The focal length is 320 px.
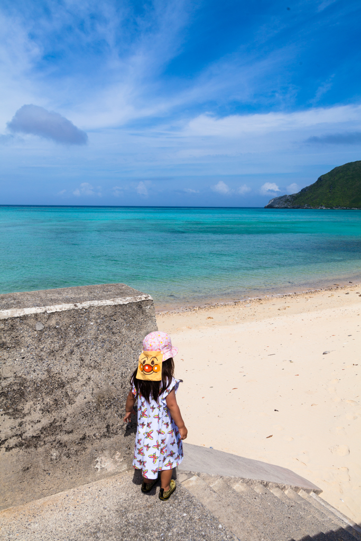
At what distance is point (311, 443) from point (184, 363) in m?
3.15

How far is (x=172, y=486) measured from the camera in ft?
7.77

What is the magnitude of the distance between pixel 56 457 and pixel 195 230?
49207 mm

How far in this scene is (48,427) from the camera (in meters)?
2.14

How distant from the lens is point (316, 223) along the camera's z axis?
217ft

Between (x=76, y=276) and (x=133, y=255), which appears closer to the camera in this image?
(x=76, y=276)

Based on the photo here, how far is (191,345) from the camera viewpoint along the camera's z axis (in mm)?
7820

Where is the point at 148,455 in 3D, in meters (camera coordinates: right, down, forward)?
(-0.23, 1.35, 2.31)

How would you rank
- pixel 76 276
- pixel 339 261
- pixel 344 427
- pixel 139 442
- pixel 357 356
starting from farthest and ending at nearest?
1. pixel 339 261
2. pixel 76 276
3. pixel 357 356
4. pixel 344 427
5. pixel 139 442

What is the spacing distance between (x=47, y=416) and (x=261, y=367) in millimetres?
4762

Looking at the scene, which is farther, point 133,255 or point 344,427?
point 133,255

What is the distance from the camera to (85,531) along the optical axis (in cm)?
195

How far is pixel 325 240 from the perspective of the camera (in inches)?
1442

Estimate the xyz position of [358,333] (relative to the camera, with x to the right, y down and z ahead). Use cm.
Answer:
(411, 146, 734)

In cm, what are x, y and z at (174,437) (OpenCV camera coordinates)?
(-4, 129, 245)

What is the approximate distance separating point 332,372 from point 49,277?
49.9ft

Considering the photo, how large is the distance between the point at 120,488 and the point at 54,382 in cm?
96

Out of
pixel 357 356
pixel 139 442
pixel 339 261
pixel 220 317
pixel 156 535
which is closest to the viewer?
pixel 156 535

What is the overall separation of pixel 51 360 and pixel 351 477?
131 inches

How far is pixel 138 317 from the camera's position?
240 centimetres

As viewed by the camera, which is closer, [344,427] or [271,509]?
[271,509]

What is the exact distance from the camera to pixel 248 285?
1554 cm

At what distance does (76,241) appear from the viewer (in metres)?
33.3
